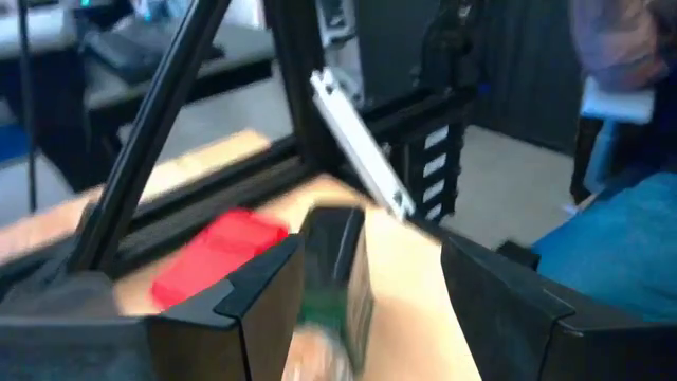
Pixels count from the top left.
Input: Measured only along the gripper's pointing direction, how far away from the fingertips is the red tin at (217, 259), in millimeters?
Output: Around 54 millimeters
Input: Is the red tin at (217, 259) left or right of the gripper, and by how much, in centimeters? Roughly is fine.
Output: Left 7 centimeters
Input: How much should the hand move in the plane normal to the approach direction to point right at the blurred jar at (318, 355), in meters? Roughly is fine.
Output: Left 0.02 meters / down 0.07 meters
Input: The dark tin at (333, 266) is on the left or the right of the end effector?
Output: Left
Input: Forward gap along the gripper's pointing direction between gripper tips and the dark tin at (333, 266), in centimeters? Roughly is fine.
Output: Around 4 centimeters
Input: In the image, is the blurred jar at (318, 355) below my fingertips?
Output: Yes
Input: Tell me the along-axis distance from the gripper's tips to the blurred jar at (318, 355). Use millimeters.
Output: Around 24 millimeters
